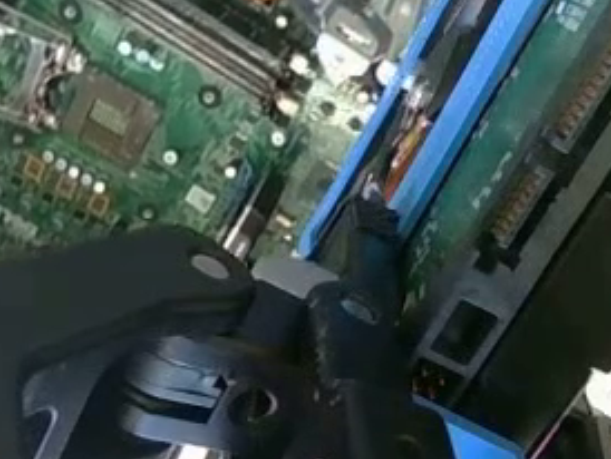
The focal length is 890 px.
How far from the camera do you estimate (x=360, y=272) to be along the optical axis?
0.14m

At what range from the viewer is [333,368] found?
10.6 cm

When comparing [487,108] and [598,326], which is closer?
[598,326]

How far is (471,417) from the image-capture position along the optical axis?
4.76 inches

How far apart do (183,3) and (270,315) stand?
0.32 m

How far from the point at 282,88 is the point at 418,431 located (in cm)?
34.8

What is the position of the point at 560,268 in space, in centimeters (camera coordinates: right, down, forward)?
(3.3, 0.5, 11.2)

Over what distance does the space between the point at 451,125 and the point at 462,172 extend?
0.01 metres

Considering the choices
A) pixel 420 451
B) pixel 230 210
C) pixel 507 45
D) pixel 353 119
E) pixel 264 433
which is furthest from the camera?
pixel 230 210

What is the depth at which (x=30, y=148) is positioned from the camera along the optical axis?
48.0 cm

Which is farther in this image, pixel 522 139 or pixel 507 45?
pixel 507 45

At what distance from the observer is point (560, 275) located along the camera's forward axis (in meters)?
0.11

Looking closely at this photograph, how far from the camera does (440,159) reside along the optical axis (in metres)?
0.15

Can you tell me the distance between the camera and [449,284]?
118 mm

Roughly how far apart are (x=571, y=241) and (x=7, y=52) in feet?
1.32

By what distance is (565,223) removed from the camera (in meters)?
0.11

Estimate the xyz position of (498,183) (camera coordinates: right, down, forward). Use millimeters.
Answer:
(26, -6, 117)

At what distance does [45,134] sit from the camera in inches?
18.71

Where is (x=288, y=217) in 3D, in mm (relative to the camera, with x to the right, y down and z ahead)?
(-8, -6, 467)

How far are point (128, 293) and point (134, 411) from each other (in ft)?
0.05

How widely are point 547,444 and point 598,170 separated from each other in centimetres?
4.4

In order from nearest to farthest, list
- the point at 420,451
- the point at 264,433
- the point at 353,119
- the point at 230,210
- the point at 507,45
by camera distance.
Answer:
the point at 420,451
the point at 264,433
the point at 507,45
the point at 353,119
the point at 230,210

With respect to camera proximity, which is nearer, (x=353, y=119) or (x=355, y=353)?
(x=355, y=353)
